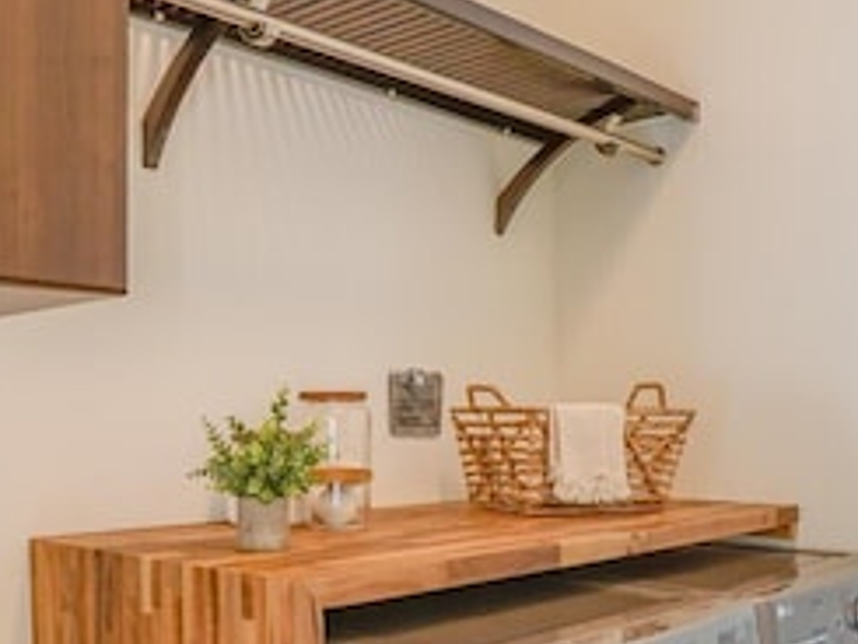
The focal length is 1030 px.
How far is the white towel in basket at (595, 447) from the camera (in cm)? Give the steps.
Opposite edges: (592, 401), (592, 504)
Actual span ≈ 20.9 cm
Span in pixels = 504 - 401 = 103 px
Depth = focal length * actual span / span in pixels = 1030 * 20.9 / 103 = 209.0 cm
